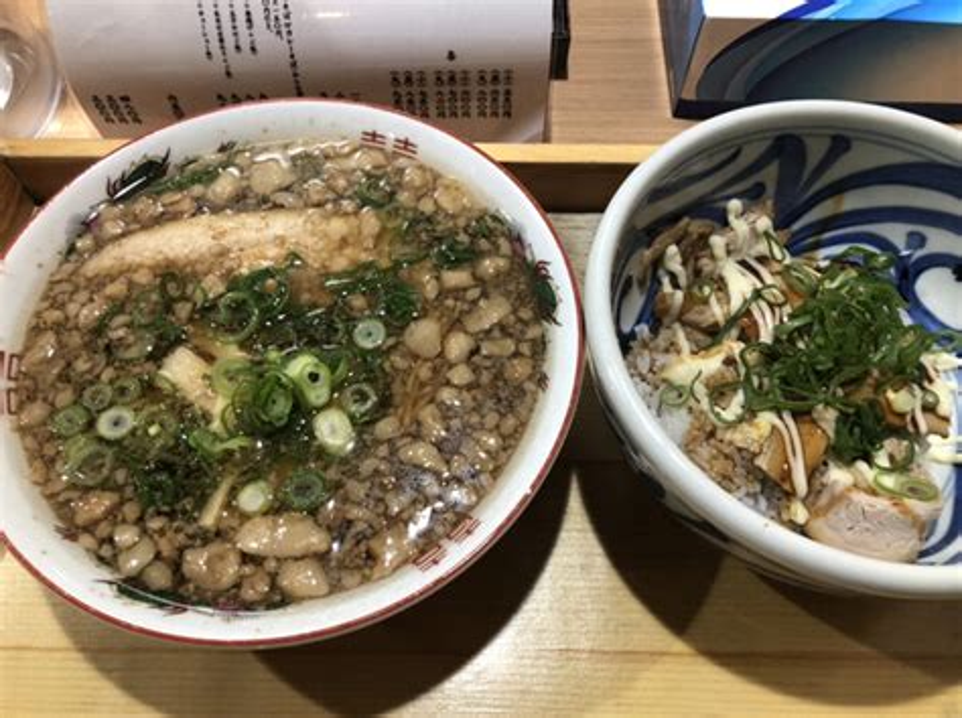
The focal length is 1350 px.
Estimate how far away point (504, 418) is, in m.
0.42
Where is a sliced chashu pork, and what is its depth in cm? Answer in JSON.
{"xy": [242, 242], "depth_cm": 45.6}
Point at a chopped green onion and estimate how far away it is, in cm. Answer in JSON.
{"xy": [906, 485], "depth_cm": 42.2}
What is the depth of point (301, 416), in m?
0.42
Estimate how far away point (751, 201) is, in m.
0.47
